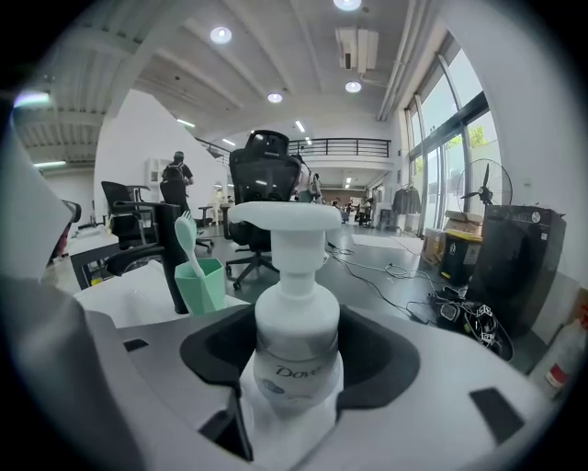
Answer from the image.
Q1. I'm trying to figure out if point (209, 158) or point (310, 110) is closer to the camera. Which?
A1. point (209, 158)

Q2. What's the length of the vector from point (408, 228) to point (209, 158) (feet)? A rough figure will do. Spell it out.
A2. twenty-five feet

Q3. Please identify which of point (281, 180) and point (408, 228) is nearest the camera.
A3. point (281, 180)

